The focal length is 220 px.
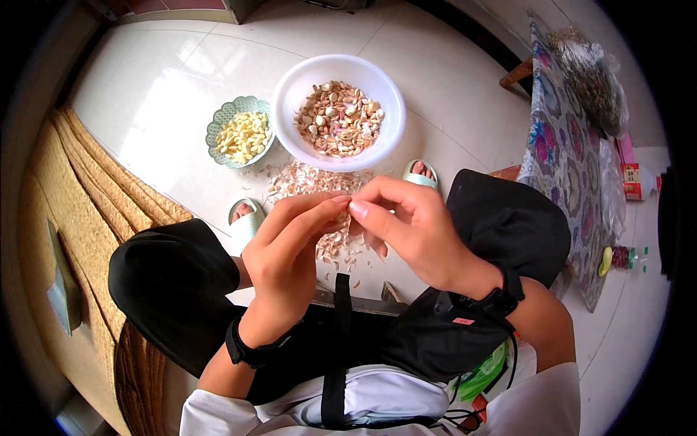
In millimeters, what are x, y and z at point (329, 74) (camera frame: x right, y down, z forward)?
(-18, -426, 535)

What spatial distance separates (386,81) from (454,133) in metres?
0.292

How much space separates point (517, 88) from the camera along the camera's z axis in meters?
0.589

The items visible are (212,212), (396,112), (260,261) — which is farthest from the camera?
(212,212)

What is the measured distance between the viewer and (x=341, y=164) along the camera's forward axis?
0.545 metres

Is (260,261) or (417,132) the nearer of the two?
(260,261)

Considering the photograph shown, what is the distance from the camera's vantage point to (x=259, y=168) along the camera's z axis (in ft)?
1.921

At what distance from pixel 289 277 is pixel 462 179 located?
14.58 inches

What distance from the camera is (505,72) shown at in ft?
1.929

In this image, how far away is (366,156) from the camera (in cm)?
54.9

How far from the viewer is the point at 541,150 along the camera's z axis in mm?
238

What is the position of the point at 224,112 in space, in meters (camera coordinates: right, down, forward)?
(-0.322, -0.322, 0.527)

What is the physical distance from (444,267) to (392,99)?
1.691 feet

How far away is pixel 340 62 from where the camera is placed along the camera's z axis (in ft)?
1.601

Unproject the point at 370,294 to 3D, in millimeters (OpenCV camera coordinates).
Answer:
(101, 209, 635)

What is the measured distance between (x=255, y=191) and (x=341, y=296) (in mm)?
370

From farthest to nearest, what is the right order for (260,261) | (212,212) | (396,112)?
(212,212) > (396,112) > (260,261)

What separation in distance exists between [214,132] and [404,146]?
1.824 feet

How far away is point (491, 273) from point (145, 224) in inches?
29.65

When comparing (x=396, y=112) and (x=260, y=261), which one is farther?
(x=396, y=112)

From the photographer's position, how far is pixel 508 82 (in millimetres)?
550

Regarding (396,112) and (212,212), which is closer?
(396,112)

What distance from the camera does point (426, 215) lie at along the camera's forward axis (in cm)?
14.0
